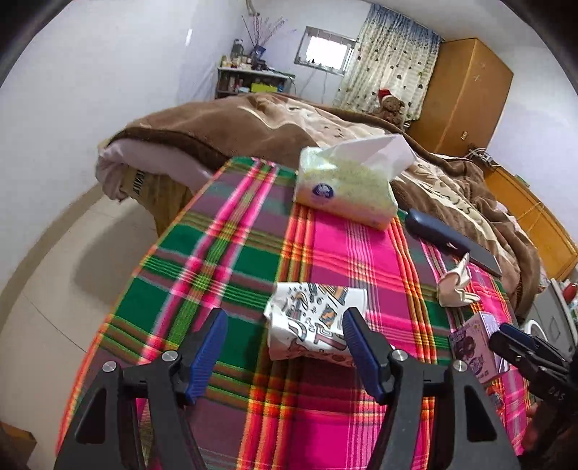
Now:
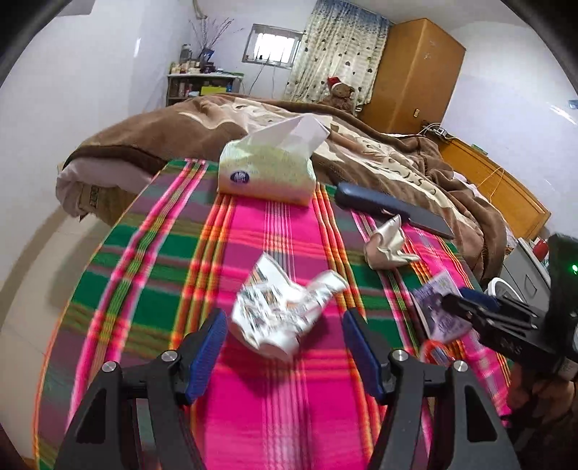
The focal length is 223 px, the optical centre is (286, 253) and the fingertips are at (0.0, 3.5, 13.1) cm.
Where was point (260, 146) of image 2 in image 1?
[345, 160]
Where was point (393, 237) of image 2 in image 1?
[462, 276]
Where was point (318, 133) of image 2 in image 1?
[404, 156]
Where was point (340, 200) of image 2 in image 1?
[410, 227]
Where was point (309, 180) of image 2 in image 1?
[391, 205]
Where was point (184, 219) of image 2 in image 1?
[259, 229]
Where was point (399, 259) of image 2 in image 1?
[467, 300]
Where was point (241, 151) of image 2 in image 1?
[325, 162]
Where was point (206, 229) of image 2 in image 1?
[287, 246]
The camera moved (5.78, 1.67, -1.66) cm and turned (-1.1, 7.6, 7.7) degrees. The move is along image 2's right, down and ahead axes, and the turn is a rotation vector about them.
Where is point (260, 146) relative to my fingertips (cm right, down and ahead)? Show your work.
In image 1: (345, 160)
Lens distortion: too large to triangulate
Depth by eye ≈ 27.5 cm
Right of the camera ≈ -3.5 cm
Down from the camera ≈ -14.5 cm
Offset = (right, down, depth) - fingertips = (-3.5, -14.5, 27.5) - (0.0, 3.5, 13.1) = (-3.5, -18.0, 14.4) cm
Between the fingers? no
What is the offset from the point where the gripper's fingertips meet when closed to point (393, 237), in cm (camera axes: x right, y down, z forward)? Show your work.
In image 1: (462, 276)
Lens distortion: too large to triangulate
Depth by eye ≈ 26.7 cm
Right of the camera ≈ 14.0 cm
Down from the camera ≈ -2.1 cm
Offset = (right, down, depth) - fingertips = (14.0, -2.1, 26.7) - (0.0, 3.5, 13.1) = (14.0, -5.6, 13.6) cm
Between the fingers? no
